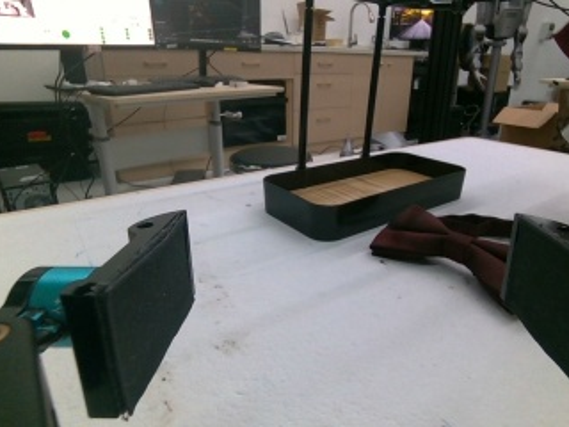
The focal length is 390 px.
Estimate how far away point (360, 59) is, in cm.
317.3
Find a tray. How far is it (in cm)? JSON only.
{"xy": [320, 209], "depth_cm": 29.4}
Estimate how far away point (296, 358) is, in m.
0.186
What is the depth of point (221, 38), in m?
1.839
